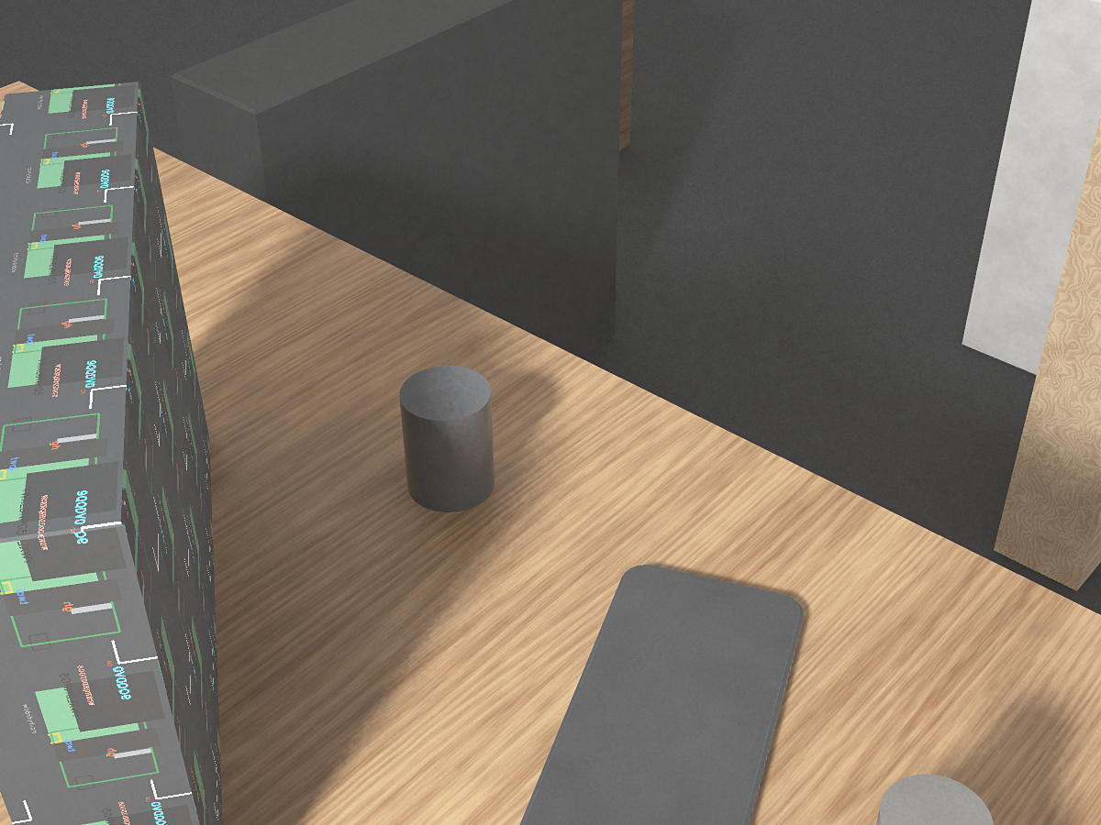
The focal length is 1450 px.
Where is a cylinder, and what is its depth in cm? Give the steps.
Position in the image: (448, 438)
Edges: (442, 365), (454, 512)
Span in pixels = sqrt((454 - 442)^2 + (512 - 365)^2) = 147 px
Real span ≈ 6.6 cm
Depth = focal length * real span / span in pixels = 1450 * 6.6 / 147 = 65.1 cm
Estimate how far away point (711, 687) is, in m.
0.562
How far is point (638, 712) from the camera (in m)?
0.553
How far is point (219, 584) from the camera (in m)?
0.620
